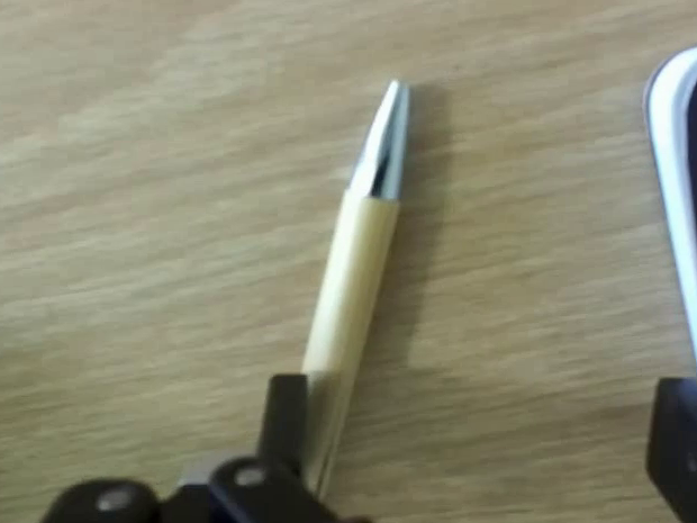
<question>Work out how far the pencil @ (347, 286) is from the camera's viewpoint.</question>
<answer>6 inches</answer>
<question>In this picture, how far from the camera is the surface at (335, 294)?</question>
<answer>6 inches</answer>
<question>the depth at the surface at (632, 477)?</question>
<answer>7 inches</answer>
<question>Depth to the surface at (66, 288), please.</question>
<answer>7 inches</answer>
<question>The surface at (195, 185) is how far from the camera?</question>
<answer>6 inches</answer>
